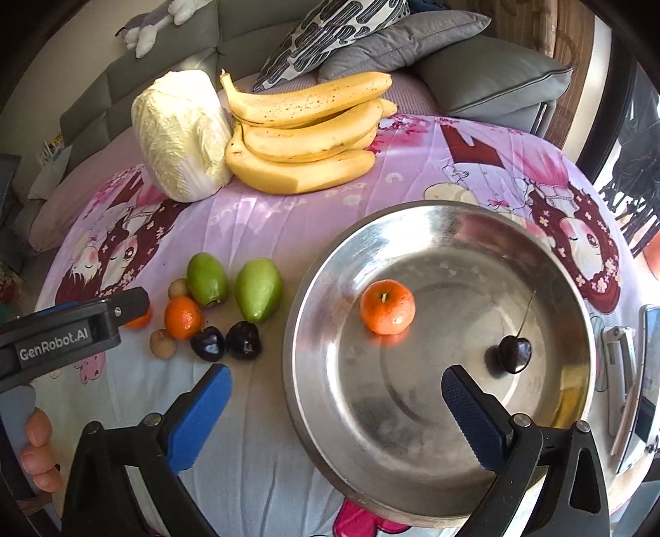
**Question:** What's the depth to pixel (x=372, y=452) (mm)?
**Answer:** 137 mm

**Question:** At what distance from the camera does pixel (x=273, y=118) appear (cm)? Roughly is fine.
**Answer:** 21 cm

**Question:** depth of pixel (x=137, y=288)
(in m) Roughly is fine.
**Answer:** 0.12 m

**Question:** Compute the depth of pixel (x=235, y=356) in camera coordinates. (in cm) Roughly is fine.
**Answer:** 17 cm

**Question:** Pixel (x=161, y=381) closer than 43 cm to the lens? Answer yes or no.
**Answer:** Yes

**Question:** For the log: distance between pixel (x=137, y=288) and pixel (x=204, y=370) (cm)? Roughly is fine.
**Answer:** 9 cm

